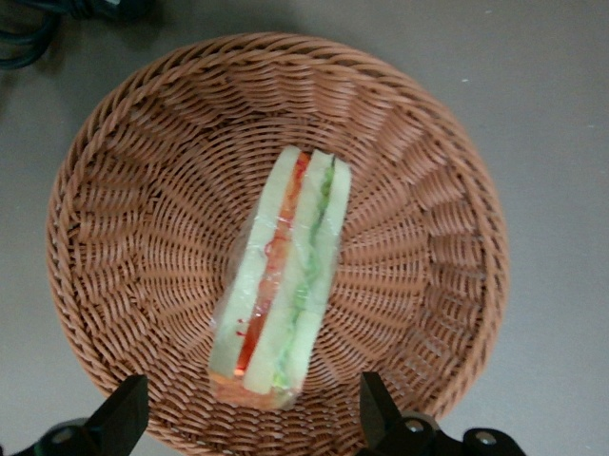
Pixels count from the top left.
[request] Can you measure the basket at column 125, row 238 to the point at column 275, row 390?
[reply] 0.144 m
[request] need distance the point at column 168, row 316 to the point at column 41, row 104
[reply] 0.180 m
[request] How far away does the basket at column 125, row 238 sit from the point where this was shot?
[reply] 0.254 m
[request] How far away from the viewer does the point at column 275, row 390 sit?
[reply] 0.216 m
